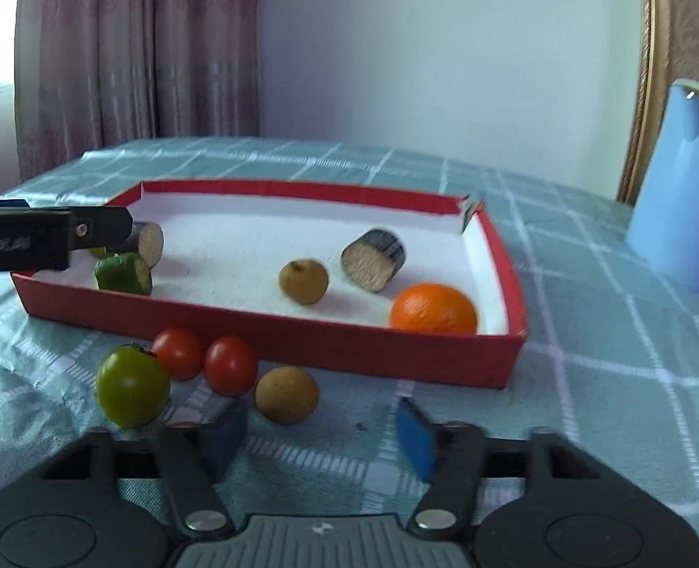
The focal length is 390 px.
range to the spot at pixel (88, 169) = 53.1 centimeters.
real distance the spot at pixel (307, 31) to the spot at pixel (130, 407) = 133.1 centimeters.
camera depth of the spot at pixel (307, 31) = 111.2 centimeters.
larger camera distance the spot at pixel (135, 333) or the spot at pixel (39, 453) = The spot at pixel (135, 333).
